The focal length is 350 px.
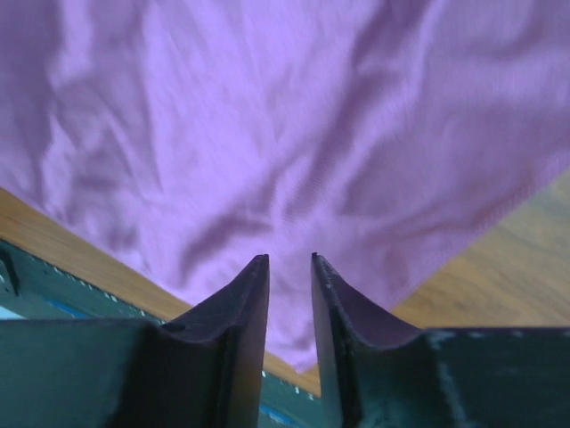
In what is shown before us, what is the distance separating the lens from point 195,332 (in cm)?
7.0

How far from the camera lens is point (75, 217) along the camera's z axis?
0.916ft

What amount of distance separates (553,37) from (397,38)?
5.5 cm

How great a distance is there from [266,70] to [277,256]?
115 mm

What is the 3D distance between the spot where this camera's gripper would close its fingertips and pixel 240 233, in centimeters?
8.7

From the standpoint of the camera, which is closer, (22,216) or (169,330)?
(169,330)

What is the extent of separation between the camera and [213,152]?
0.201 meters

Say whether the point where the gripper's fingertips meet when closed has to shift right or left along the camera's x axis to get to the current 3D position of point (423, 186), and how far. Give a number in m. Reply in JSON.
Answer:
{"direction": "right", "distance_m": 0.066}

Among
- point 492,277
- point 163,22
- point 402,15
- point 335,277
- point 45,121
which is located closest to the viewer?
point 335,277

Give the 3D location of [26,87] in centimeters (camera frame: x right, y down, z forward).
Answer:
(-16.8, -8.3, 21.9)

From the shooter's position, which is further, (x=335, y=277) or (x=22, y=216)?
(x=22, y=216)

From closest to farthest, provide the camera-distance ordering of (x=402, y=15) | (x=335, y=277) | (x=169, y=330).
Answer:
(x=169, y=330)
(x=335, y=277)
(x=402, y=15)

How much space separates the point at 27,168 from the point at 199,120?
0.553 feet

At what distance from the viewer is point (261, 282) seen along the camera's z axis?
11.5 centimetres

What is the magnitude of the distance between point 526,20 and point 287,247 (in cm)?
16.0

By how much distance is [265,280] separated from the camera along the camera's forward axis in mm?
135

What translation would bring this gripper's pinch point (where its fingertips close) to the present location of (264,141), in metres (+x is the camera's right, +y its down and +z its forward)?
(-0.014, -0.059, 0.037)

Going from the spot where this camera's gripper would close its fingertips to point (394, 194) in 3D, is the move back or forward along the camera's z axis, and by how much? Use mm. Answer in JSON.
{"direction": "forward", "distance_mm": 30}

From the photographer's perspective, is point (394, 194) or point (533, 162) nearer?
point (533, 162)

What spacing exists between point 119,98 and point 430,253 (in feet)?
0.647

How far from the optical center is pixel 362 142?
169 mm

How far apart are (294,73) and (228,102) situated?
0.039m

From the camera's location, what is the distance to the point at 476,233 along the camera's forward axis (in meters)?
0.177

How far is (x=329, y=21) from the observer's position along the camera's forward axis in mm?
145

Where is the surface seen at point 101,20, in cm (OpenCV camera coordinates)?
(-9.8, -10.2, 17.7)

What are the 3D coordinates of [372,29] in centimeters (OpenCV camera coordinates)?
(3.3, -7.7, 14.2)

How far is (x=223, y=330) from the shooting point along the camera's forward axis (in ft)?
0.232
